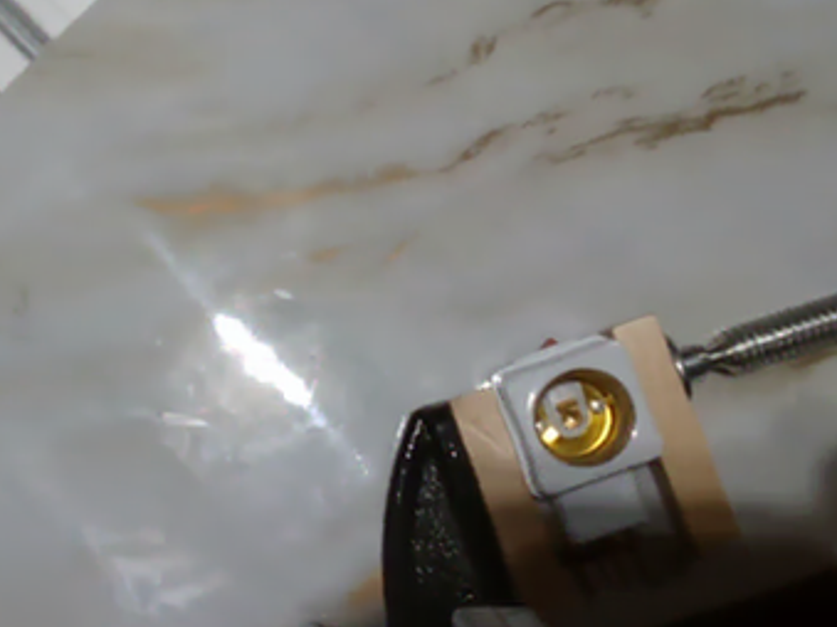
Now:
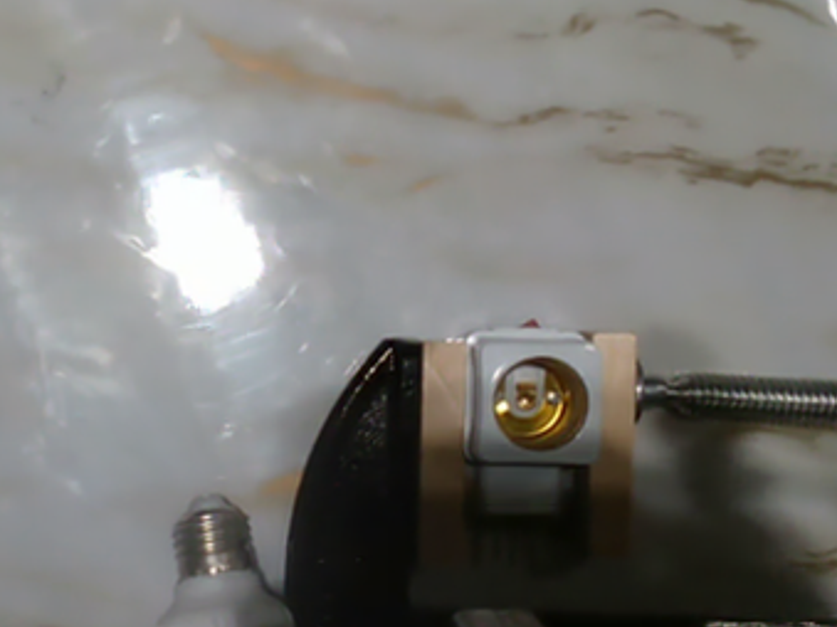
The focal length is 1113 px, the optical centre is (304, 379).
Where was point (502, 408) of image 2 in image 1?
[550, 435]
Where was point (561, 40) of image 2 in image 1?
[471, 70]
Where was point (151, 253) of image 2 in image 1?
[166, 416]
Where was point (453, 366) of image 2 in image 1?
[486, 413]
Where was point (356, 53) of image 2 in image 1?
[284, 157]
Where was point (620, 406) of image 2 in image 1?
[667, 388]
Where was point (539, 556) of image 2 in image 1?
[652, 565]
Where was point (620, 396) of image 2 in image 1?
[663, 379]
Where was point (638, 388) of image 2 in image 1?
[678, 365]
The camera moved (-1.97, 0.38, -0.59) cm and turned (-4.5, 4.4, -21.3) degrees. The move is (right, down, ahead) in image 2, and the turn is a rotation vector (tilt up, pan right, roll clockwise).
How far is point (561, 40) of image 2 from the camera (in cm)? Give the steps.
Same point in image 1: (471, 70)
Lens distortion: small
Corrected for the turn = (471, 70) rotated by (4.5, -4.4, 21.3) degrees = (507, 48)
Shift in x = 507 - 561 = -54 px
Pixels from centre = 507 - 304 = 203 px
Depth = (focal length · move right - pixels from centre · move ahead) / shift = (1113 · (-1.97) - 203 · (-0.59)) / (-54) = (-2192.61 - (-119.77)) / (-54) = -2072.84 / (-54) = 38.4 cm
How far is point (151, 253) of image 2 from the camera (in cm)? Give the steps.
Same point in image 1: (166, 416)
Lens distortion: small
Corrected for the turn = (166, 416) rotated by (4.5, -4.4, 21.3) degrees = (92, 261)
Shift in x = 92 - 151 = -59 px
Pixels from centre = 92 - 304 = -212 px
Depth = (focal length · move right - pixels from centre · move ahead) / shift = (1113 · (-1.97) - (-212) · (-0.59)) / (-59) = (-2192.61 - 125.08) / (-59) = -2317.69 / (-59) = 39.3 cm
